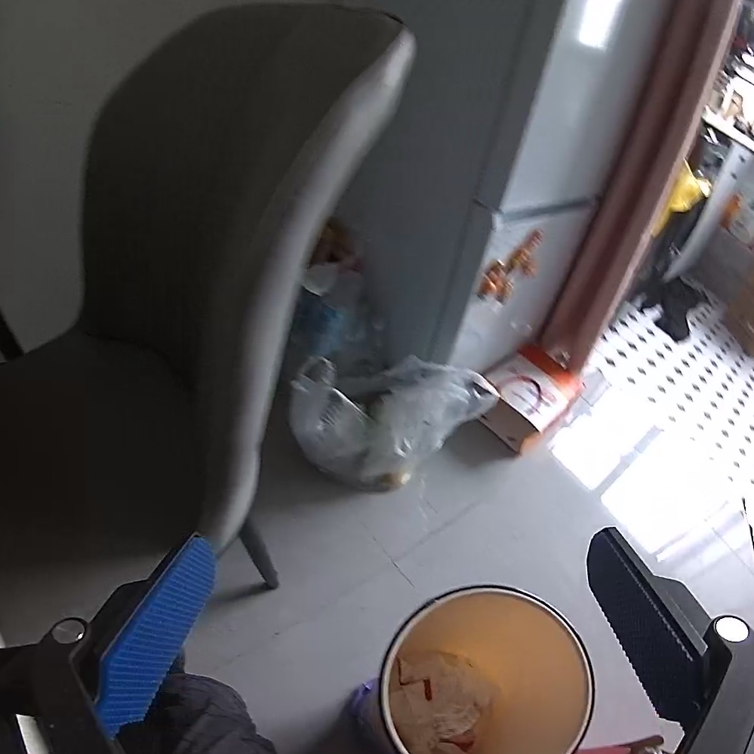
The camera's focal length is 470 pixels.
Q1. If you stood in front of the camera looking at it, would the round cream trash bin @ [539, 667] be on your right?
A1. No.

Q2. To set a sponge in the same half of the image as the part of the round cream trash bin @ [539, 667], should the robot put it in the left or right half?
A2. Right.

